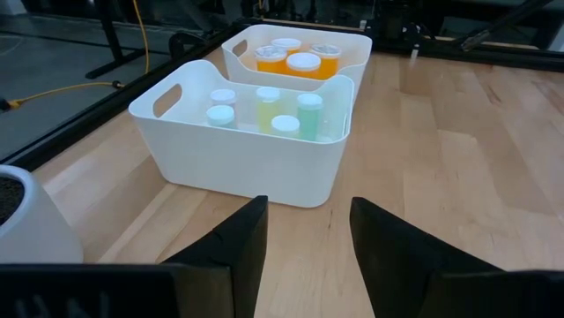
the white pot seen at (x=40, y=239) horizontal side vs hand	left
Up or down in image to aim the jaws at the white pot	down
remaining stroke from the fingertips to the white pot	49 mm
